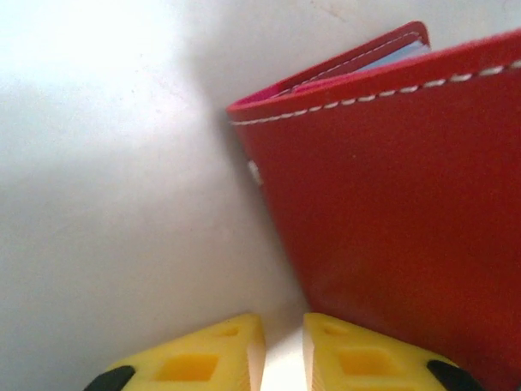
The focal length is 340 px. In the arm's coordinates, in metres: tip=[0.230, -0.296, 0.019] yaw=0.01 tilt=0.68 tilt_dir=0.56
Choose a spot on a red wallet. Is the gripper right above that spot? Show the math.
Red wallet: at (400, 171)
Going straight down, the gripper lands at: (273, 324)
Offset right in the image ≈ -0.005 m (measured in the arm's xy plane; from this camera angle, the point appears right of the landing spot)
Offset up in the image ≈ 0.043 m
Image right, in the arm's axes = (cos(yaw), sin(yaw)) = (cos(0.01), sin(0.01)) = (1.000, 0.010)
Image up, in the arm's axes = (-sin(yaw), cos(yaw)) = (-0.010, 1.000)
Move = offset right × image right + offset up × image up = -0.005 × (1.000, 0.010) + 0.043 × (-0.010, 1.000) = (-0.005, 0.043) m
New position = tip + move = (0.230, -0.296) + (-0.005, 0.043) = (0.225, -0.253) m
Distance to move = √((-0.005)² + 0.043²) = 0.043 m
Lined up (within 0.02 m)? 0.043 ≥ 0.02, so no
